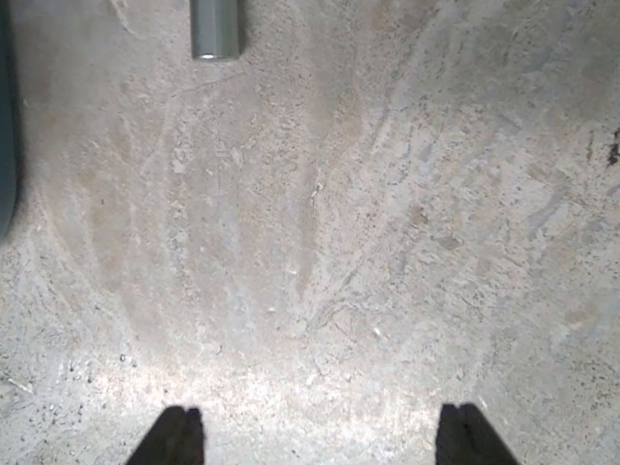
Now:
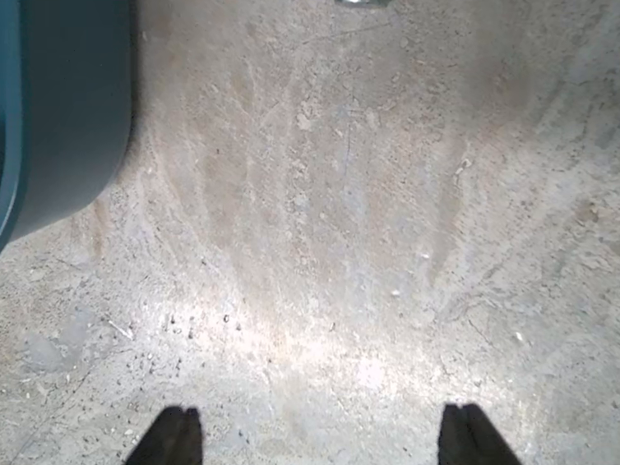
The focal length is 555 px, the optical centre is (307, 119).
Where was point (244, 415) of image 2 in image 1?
hidden
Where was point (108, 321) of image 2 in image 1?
[7, 379]
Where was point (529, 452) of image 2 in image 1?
[397, 432]
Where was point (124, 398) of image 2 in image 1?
[29, 454]
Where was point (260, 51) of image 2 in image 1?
[134, 106]
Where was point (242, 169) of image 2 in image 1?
[127, 215]
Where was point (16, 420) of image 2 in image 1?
out of view
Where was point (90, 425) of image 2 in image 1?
out of view
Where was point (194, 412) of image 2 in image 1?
on the gripper
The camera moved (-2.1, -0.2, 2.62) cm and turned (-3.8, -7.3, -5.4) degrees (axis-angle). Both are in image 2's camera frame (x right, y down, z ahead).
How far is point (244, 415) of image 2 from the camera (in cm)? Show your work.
In image 1: hidden, so can't triangulate
Depth ≈ 20.1 cm
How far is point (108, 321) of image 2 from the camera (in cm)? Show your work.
In image 1: (7, 379)
Lens distortion: small, but non-square pixels can throw off triangulation
Depth ≈ 21.7 cm
